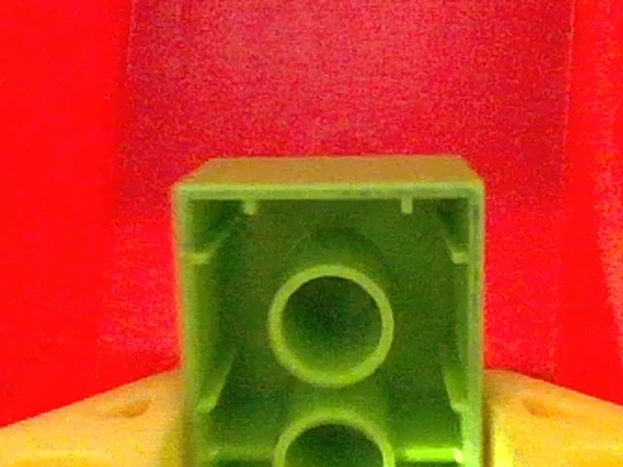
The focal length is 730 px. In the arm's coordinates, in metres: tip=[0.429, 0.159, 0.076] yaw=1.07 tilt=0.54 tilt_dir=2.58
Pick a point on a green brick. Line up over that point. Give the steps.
Green brick: pixel (331, 309)
Where the gripper would land: (339, 407)
Offset right in the image ≈ -0.001 m
Offset up in the image ≈ 0.013 m
Image right, in the arm's axes = (cos(yaw), sin(yaw)) = (cos(1.07), sin(1.07)) = (0.480, 0.877)
Image up, in the arm's axes = (-sin(yaw), cos(yaw)) = (-0.877, 0.480)
Move = offset right * image right + offset up * image up = -0.001 * (0.480, 0.877) + 0.013 * (-0.877, 0.480) = (-0.012, 0.005) m
Target = tip + move = (0.429, 0.159) + (-0.012, 0.005) = (0.417, 0.164) m
Distance to move = sqrt((-0.012)^2 + 0.005^2) = 0.013 m
Lined up before moving (within 0.02 m)? 0.013 < 0.02, so yes
